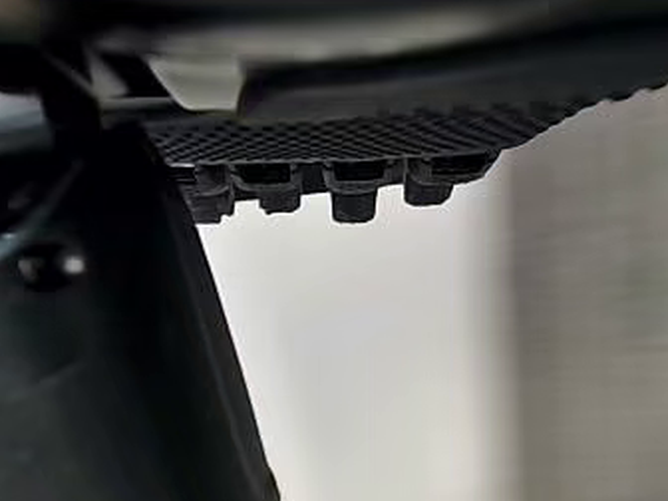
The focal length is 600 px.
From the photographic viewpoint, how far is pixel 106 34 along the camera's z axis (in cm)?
5.1

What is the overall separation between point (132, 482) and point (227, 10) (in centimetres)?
4.2

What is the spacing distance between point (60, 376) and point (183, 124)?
30 mm

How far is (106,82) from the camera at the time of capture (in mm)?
56

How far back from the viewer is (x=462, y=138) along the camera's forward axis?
8.2 cm

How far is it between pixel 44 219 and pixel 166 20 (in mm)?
19

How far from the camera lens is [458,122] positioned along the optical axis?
0.08 metres

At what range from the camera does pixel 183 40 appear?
5.2 cm

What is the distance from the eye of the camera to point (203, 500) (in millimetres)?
59

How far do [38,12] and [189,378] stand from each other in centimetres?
3.3

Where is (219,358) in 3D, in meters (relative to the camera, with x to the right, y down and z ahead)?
(-0.012, 0.012, 0.064)

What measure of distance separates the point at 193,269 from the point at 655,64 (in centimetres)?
4.8

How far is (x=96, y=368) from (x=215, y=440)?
16mm

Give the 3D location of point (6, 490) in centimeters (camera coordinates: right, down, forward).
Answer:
(-3.0, 2.2, 5.1)

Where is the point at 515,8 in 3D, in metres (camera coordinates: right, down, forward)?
(0.014, -0.019, 0.052)

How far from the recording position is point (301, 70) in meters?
0.06

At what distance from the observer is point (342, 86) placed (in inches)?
2.30

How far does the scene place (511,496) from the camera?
69.3 cm
